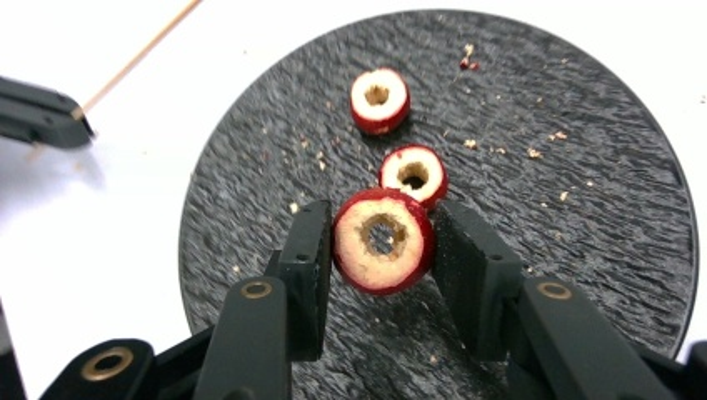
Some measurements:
In the camera image, is it false that the wooden skewer at (79,112) isn't on the cored red fruit at (379,87)'s right?
Answer: no
If your gaze crosses the photo side to side and lands on the cored red fruit at (379,87) earlier than the wooden skewer at (79,112), which edge is it heading toward, right or left?
Answer: left
